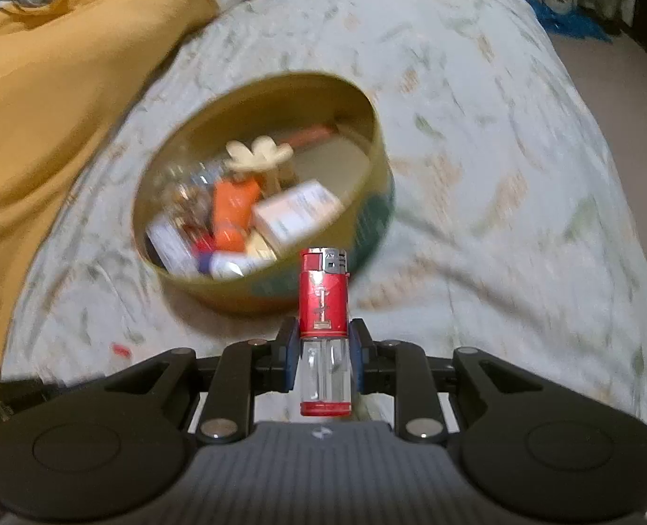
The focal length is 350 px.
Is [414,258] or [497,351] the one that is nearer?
[497,351]

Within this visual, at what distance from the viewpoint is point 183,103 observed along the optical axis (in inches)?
21.11

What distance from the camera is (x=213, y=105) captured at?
0.390 m

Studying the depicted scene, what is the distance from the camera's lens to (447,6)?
0.514m

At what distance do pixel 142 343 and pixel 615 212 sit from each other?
525mm

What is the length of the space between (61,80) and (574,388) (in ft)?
2.661

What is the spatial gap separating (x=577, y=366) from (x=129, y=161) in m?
0.629

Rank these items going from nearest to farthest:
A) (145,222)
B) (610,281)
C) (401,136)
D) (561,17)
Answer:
(610,281)
(145,222)
(401,136)
(561,17)

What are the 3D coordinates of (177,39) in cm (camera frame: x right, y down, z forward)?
(-35.2, -53.1, 66.6)

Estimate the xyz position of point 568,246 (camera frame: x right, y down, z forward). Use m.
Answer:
(0.217, -0.011, 0.256)

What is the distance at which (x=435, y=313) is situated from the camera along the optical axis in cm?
26.8

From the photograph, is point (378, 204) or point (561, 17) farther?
point (561, 17)

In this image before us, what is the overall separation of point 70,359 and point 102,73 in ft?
1.660

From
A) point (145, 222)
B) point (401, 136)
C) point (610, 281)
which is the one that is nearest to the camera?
point (610, 281)

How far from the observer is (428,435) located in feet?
0.184

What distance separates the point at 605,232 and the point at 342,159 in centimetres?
29.6

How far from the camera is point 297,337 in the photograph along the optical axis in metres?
0.133

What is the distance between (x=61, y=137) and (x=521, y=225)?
0.678 metres

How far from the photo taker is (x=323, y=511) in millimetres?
40

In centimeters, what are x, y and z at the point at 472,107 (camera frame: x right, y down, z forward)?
(18.1, -18.5, 36.6)

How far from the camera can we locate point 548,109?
13.74 inches

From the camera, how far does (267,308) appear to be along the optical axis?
0.301 metres
